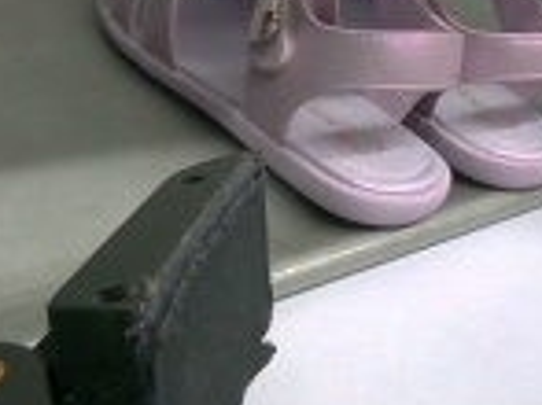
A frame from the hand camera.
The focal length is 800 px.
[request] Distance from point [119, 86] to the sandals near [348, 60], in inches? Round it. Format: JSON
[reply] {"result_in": 4}
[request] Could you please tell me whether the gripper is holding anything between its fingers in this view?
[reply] No, not that can be seen.
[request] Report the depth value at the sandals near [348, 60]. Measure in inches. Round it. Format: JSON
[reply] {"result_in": 9}
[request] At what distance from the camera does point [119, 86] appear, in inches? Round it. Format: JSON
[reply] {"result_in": 12}
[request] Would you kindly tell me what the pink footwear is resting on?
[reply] The pink footwear is resting on a flat greyish surface.
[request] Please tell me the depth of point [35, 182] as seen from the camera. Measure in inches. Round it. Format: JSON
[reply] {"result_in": 10}
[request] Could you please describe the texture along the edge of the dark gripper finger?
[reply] The edge looks rough and frayed.
